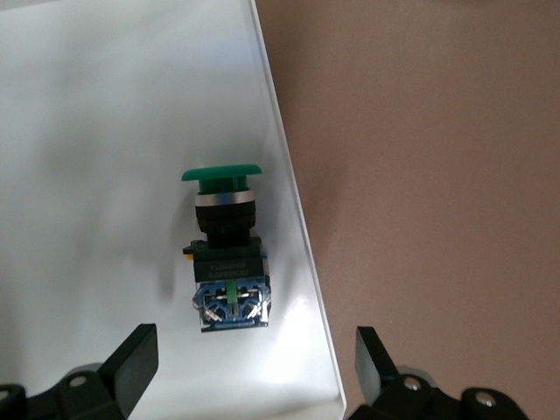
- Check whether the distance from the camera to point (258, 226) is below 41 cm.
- yes
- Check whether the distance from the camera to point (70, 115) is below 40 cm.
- yes
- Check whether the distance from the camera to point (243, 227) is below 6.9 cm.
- no
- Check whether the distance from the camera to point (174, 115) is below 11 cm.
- no
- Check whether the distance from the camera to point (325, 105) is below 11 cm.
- no
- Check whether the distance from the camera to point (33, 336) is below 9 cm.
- no
